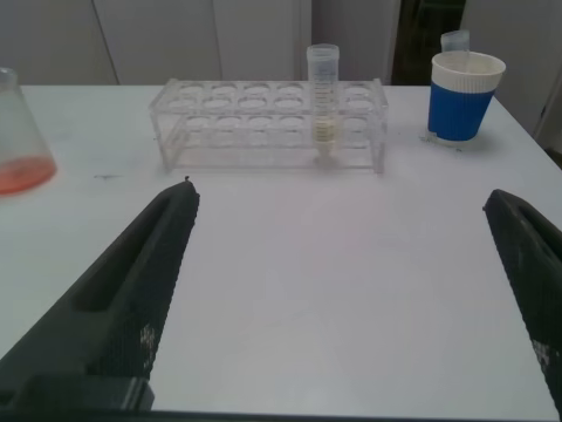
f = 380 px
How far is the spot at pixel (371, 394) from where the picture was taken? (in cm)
About 22.6 cm.
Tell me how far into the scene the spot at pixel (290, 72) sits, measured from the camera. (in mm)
Maybe 1111 mm.
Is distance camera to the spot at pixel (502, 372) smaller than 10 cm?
nope
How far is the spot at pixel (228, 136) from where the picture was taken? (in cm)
40.6 cm or so.
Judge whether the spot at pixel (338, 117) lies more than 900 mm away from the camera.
nope
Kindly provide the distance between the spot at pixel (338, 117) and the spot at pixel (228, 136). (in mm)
It's about 117 mm.
